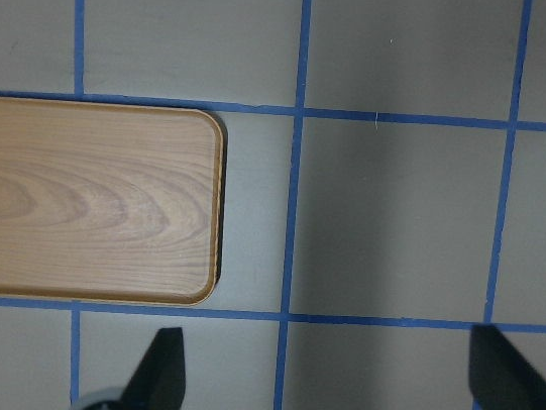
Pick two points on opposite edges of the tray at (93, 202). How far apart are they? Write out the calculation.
Real size: about 22.1 cm
Edges: (83, 298), (94, 104)
Apparent size = sqrt((94 - 83)^2 + (298 - 104)^2) = 194 px
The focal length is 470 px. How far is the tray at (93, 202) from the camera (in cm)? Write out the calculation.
Distance from the camera = focal length * real size / apparent size = 470 * 22.1 / 194 = 53.5 cm
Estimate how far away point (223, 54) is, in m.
0.51
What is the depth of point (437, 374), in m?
0.56
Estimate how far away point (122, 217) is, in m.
0.53
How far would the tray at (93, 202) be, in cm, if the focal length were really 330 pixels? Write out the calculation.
Distance from the camera = focal length * real size / apparent size = 330 * 22.1 / 194 = 37.6 cm
